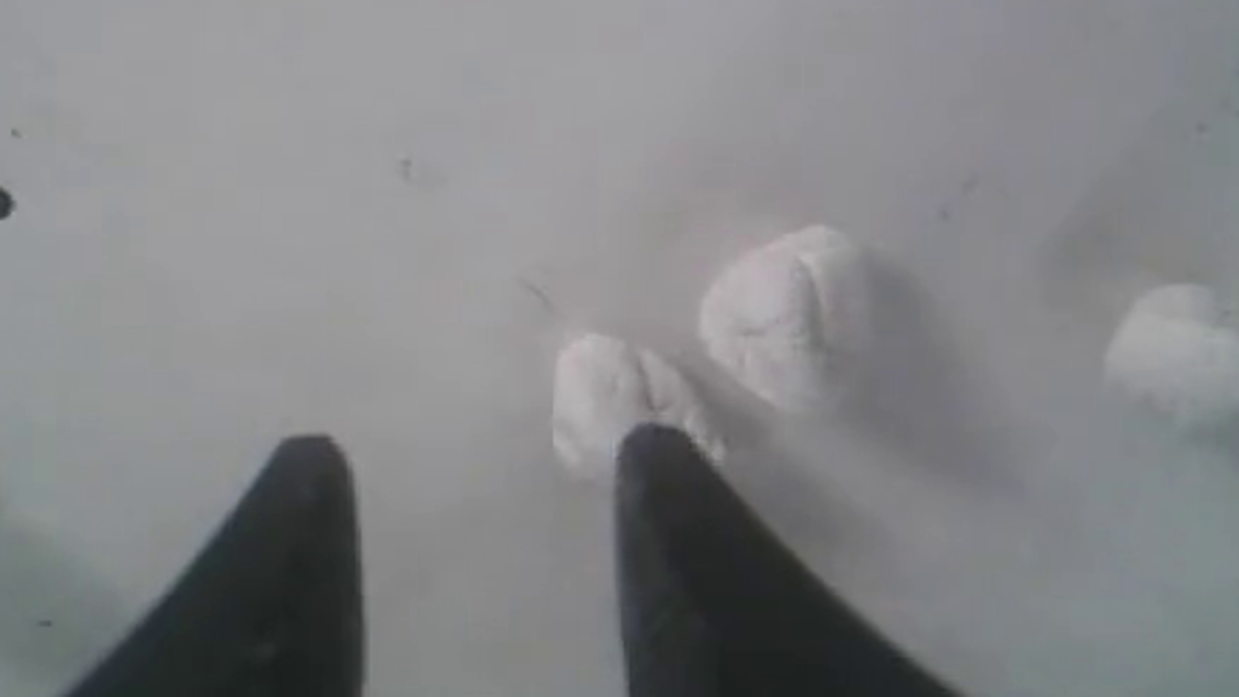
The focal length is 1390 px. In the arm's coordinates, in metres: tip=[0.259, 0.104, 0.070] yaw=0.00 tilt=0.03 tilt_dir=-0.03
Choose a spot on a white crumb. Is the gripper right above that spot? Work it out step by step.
White crumb: at (611, 396)
Spot straight below the gripper: (451, 265)
Offset right in the picture ≈ 0.021 m
Offset up in the picture ≈ -0.018 m
Picture right, in the arm's axes = (cos(yaw), sin(yaw)) = (cos(0.00), sin(0.00)) = (1.000, 0.000)
Picture up, in the arm's axes = (-sin(yaw), cos(yaw)) = (0.000, 1.000)
Move = offset right × picture right + offset up × picture up = 0.021 × (1.000, 0.000) + (-0.018) × (0.000, 1.000) = (0.021, -0.018) m
Goal = tip + move = (0.259, 0.104) + (0.021, -0.018) = (0.280, 0.086) m
Length of the move = √(0.021² + (-0.018)²) = 0.028 m
Lined up (within 0.02 m)? 0.028 ≥ 0.02, so no
